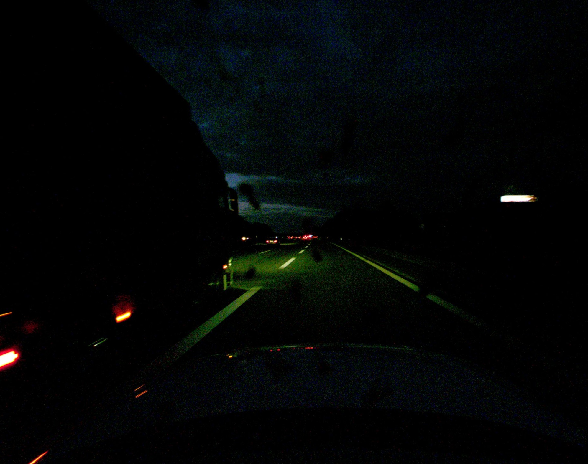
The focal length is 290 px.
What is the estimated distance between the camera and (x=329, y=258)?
1913 cm

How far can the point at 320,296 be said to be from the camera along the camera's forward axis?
7.17 m

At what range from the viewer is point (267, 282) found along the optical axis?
9.63 meters

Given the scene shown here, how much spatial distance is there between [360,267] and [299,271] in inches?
121

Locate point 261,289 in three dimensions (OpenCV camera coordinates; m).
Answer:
(-0.91, 1.66, 8.42)

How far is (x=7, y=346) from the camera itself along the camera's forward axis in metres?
2.59

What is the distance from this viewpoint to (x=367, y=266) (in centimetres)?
1370

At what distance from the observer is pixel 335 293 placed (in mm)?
7374

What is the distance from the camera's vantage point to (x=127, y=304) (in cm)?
406

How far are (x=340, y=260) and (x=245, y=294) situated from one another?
10.4 metres

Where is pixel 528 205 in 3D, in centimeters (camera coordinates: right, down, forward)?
(2611, -288, 2952)

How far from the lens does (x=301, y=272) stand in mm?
12047

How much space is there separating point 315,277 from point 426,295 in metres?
4.37

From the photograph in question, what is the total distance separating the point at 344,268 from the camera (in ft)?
42.9

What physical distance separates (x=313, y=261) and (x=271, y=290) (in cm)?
895

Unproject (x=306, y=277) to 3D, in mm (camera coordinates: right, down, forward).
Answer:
(501, 1683, 10679)

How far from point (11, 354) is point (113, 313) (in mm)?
1206
